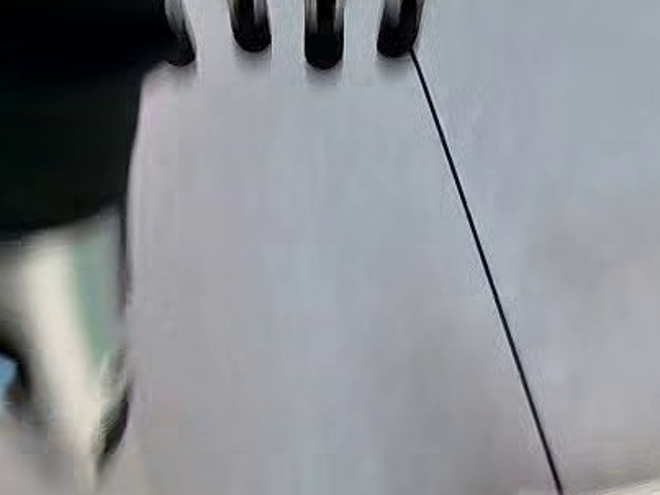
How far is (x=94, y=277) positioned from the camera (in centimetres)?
17.4

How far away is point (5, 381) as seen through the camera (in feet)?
0.614

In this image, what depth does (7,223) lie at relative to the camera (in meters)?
0.146

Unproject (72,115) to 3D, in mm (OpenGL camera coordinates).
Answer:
(-64, 33, -127)

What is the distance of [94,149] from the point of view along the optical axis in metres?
0.140

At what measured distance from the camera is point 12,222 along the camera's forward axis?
0.146 meters

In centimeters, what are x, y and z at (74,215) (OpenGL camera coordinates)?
(-7.7, 1.0, -15.4)

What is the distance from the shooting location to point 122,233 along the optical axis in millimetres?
182

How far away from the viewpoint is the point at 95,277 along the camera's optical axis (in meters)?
0.175

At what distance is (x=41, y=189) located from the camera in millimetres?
142

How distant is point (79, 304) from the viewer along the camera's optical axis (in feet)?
0.575
